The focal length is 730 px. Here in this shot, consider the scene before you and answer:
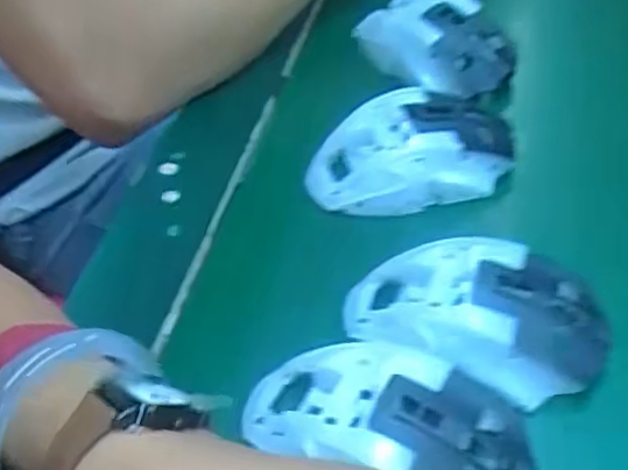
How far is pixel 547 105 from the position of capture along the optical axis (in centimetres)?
89.4

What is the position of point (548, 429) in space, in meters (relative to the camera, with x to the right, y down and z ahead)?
(0.097, 0.081, 0.295)

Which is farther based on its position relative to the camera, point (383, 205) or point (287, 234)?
point (287, 234)

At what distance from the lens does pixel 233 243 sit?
45.9 centimetres

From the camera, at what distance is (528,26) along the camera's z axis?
791 mm

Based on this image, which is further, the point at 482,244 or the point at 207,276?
the point at 207,276

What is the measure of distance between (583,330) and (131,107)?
0.910ft

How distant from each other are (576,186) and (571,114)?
0.381 ft

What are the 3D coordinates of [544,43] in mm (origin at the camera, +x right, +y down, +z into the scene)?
(262, -219, 817)

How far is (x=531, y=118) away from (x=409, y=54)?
50.7 centimetres

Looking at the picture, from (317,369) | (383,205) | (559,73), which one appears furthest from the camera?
(559,73)

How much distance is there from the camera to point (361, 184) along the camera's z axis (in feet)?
1.256

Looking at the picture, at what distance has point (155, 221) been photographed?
0.668m

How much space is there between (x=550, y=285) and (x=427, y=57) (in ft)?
0.642

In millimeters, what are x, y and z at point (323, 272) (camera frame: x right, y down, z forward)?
(6, 23, 437)

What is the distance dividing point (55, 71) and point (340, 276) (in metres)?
0.192

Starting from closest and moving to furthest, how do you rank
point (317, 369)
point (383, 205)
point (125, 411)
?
point (125, 411)
point (317, 369)
point (383, 205)

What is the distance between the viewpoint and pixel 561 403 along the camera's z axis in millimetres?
302

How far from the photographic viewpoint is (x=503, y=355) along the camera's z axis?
0.300 metres

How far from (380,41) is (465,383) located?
271 millimetres

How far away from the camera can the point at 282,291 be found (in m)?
0.462

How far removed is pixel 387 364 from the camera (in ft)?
0.941
